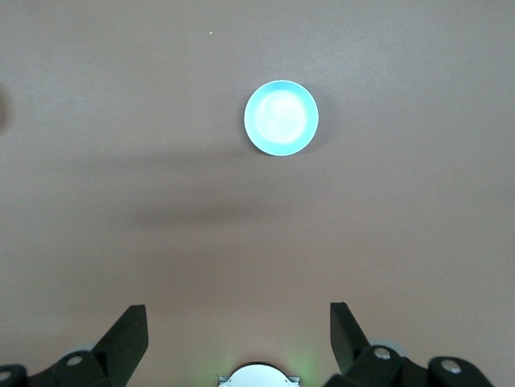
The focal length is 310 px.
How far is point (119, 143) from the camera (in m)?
0.58
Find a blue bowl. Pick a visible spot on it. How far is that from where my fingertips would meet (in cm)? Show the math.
Where the fingertips would meet: pixel (239, 308), depth: about 16.4 cm
Blue bowl: pixel (282, 112), depth: about 54.6 cm
Ahead = object depth - fingertip depth = 54.6 - 16.4 = 38.2 cm
Right of the fingertips: about 5.0 cm
Down from the fingertips: about -20.4 cm
Total distance = sqrt(ahead^2 + right^2 + down^2) = sqrt(38.2^2 + 5.0^2 + (-20.4)^2) = 43.6 cm
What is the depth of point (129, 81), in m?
0.55
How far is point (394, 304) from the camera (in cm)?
63.9
